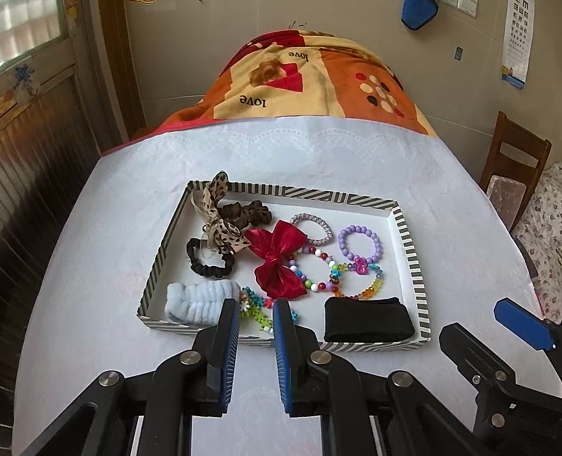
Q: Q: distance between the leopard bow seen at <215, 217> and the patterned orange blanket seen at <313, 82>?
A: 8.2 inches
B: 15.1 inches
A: B
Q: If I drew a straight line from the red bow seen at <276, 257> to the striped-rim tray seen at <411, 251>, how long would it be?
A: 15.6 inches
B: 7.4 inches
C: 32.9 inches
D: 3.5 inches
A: B
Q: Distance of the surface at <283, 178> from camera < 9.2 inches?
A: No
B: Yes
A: A
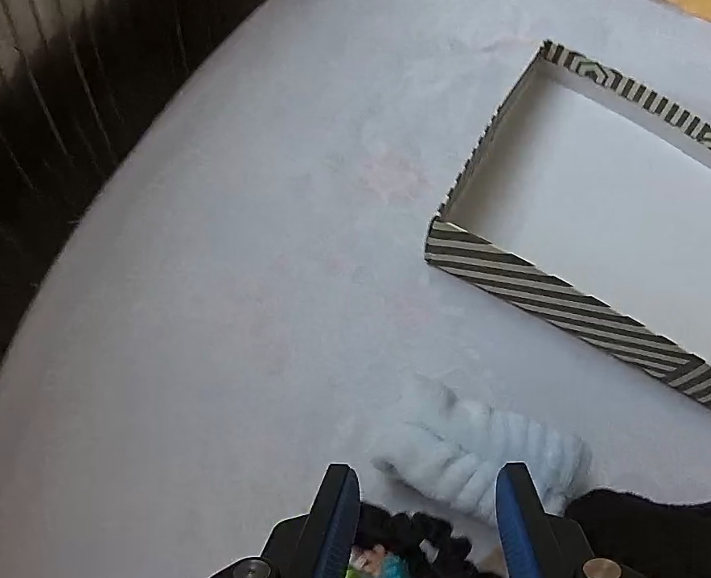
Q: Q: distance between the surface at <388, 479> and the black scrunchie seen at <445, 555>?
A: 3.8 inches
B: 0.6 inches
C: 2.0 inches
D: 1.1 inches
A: C
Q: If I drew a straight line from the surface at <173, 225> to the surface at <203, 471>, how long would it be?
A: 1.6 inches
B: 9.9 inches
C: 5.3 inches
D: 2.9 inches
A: C
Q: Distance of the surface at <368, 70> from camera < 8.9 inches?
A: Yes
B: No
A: B
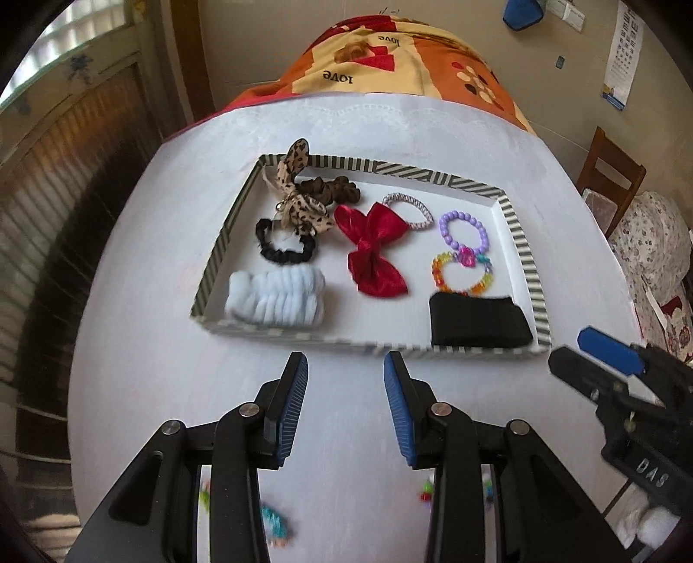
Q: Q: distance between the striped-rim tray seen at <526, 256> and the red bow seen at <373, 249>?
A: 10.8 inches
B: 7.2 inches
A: B
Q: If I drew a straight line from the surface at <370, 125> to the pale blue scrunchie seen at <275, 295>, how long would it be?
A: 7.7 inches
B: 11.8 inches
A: B
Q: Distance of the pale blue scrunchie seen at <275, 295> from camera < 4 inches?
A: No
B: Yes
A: A
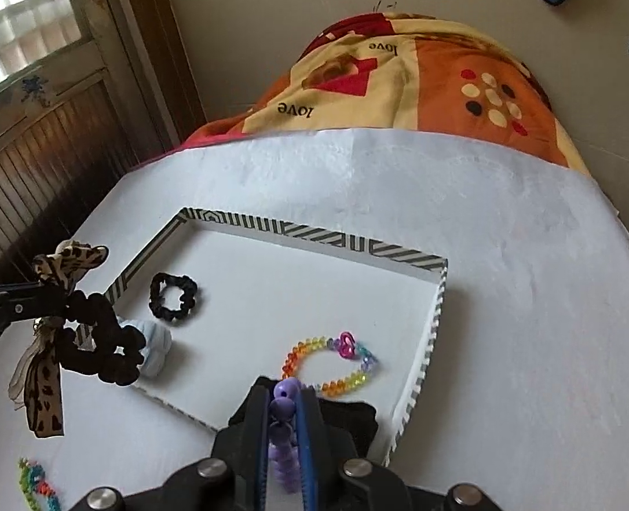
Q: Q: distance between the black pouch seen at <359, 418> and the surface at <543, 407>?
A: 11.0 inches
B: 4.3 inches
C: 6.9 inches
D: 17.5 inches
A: C
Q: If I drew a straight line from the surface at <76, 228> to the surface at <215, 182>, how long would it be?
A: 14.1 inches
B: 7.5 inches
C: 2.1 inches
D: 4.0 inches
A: A
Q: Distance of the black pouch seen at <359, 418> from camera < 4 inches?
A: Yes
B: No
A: B
